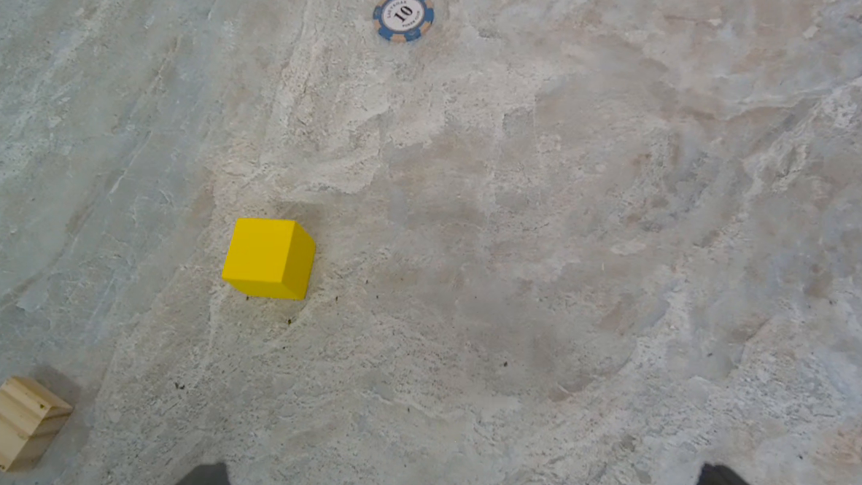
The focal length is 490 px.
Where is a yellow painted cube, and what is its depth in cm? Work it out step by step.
Position in the image: (268, 259)
Edges: (228, 254), (313, 262)
Span in the image = √((313 - 228)² + (262 - 254)²) = 85 px
True span ≈ 4.0 cm
Depth = focal length × true span / span in the image = 490 × 4.0 / 85 = 23.1 cm
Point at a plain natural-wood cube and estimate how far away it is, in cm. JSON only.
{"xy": [17, 424], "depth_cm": 22.6}
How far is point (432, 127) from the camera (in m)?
0.289
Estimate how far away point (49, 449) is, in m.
0.234
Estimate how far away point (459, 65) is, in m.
0.305
